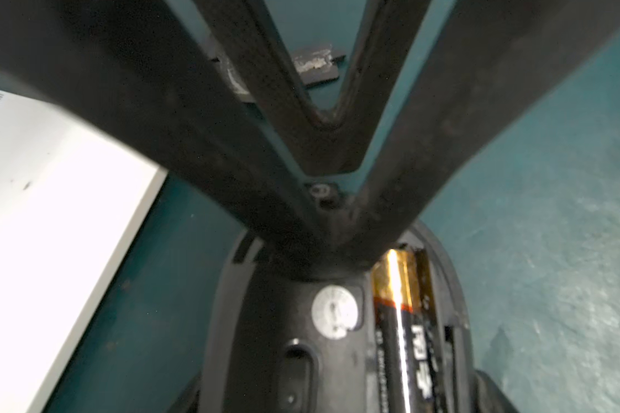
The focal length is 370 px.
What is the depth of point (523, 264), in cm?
10.7
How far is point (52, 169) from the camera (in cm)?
14.1
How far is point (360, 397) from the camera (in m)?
0.07
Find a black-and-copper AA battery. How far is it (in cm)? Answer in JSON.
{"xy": [403, 351], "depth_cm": 7.1}
